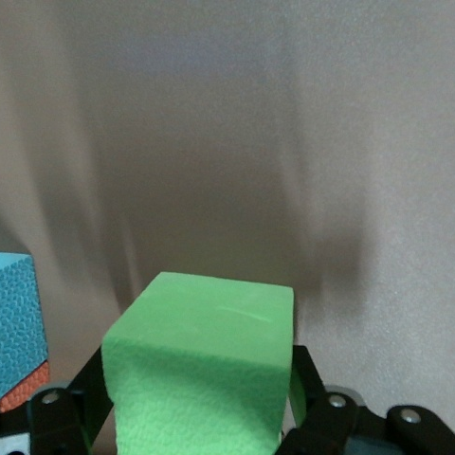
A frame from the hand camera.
[INFO] distance, fingertips to the green block at (198, 354): 0.056 metres
